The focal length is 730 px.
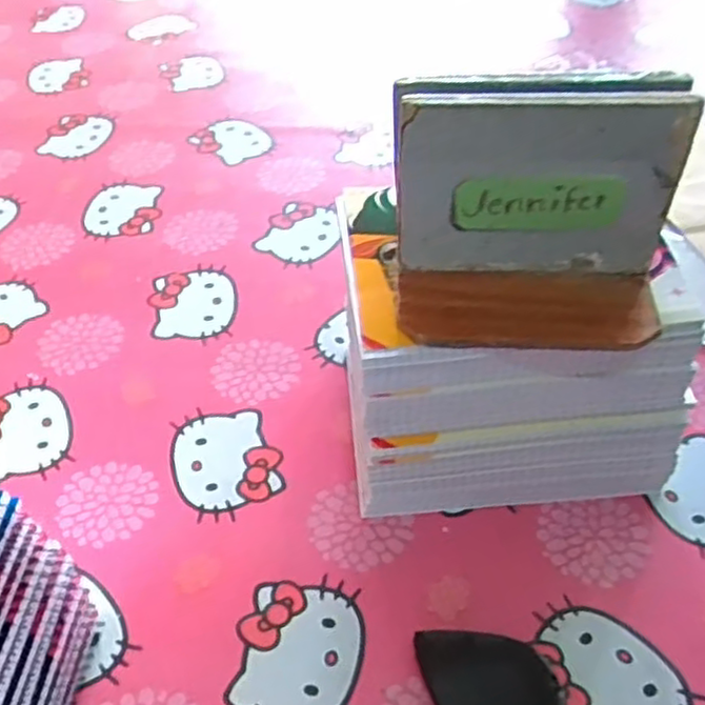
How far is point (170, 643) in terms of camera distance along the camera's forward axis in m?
0.430

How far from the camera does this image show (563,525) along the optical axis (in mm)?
467

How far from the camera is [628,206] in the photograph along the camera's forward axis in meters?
0.403

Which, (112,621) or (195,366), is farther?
(195,366)

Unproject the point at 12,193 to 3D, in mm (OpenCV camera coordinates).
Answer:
(-338, -158, 722)

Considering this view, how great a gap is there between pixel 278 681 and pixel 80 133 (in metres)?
0.618

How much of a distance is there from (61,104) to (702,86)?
85.6cm

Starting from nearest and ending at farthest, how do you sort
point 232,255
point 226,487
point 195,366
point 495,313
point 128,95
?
point 495,313 < point 226,487 < point 195,366 < point 232,255 < point 128,95

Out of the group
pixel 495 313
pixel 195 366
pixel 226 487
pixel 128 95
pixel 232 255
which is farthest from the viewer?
pixel 128 95

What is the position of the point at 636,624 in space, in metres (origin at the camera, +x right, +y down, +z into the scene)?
(0.164, 0.157, 0.423)

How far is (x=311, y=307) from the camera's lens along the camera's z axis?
599 millimetres

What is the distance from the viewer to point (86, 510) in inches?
19.25

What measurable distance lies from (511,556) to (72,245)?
47.0cm

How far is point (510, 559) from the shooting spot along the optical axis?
1.494 ft

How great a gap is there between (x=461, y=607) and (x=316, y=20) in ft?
2.622

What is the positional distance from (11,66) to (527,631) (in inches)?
33.94

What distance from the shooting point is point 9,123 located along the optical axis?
2.649ft

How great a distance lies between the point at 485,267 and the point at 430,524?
167 millimetres

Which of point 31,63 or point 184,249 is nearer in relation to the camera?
point 184,249

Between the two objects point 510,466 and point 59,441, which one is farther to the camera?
point 59,441

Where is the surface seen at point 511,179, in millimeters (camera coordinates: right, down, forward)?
(85, -93, 391)

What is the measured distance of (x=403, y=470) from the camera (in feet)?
1.483

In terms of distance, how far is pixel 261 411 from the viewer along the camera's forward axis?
0.533m
